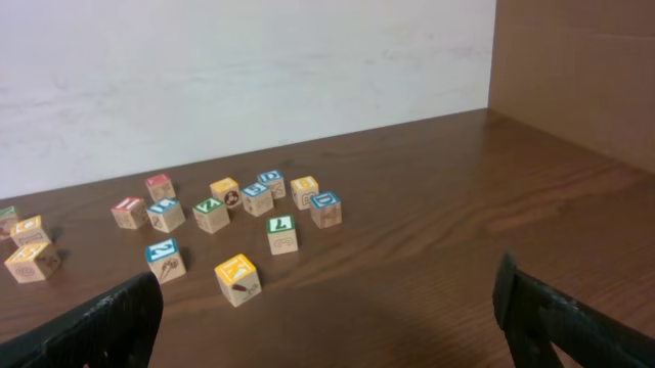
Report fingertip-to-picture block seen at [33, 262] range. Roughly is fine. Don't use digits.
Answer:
four hundred four millimetres
